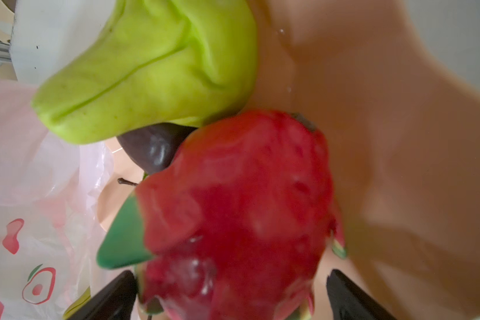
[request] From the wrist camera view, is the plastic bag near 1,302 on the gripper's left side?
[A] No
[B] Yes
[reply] B
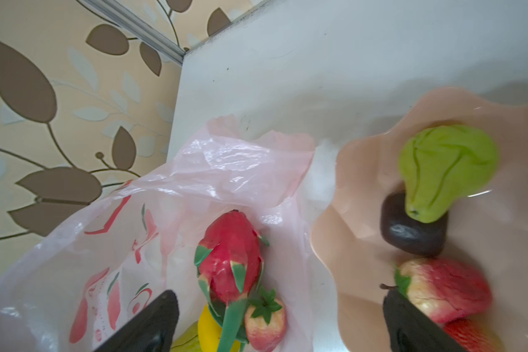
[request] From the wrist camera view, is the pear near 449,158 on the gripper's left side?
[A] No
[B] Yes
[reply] A
